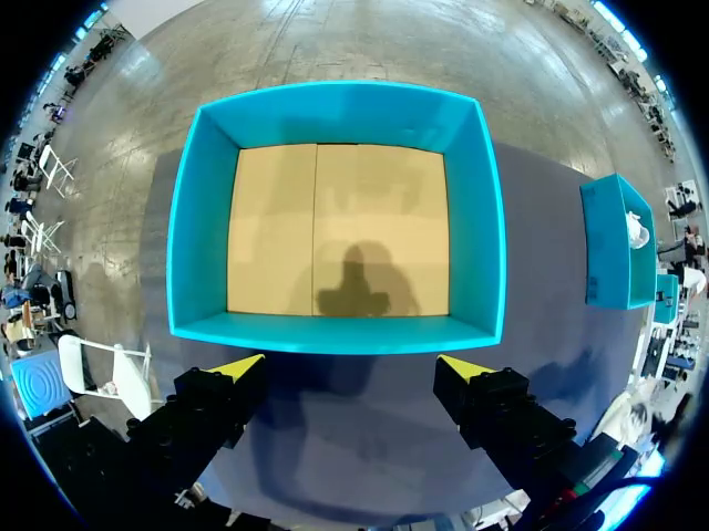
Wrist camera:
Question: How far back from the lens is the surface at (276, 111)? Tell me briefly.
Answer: The surface at (276, 111) is at a depth of 25.4 cm.

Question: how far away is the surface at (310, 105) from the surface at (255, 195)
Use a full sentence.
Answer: As the crow flies, the surface at (255, 195) to the surface at (310, 105) is 16.8 cm.

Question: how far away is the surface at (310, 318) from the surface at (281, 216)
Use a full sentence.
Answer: The vector from the surface at (281, 216) to the surface at (310, 318) has a length of 16.0 cm.

